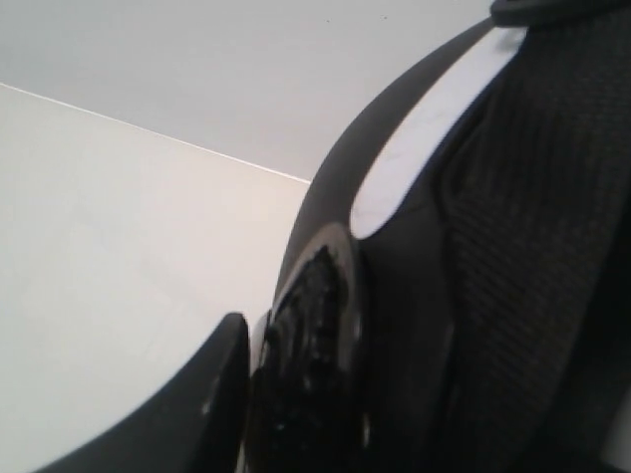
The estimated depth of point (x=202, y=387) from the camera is nine centimetres.
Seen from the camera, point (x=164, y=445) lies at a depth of seven centimetres.
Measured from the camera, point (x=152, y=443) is seven centimetres away.
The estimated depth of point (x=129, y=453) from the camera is seven centimetres.
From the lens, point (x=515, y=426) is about six centimetres away.
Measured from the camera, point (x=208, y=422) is eight centimetres away.
